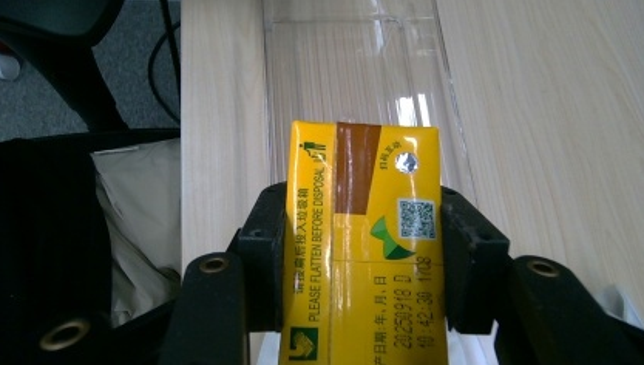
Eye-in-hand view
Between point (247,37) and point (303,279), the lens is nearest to point (303,279).
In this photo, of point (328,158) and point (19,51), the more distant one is point (19,51).
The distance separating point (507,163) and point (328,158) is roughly 324 mm.
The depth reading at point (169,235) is 385 mm.
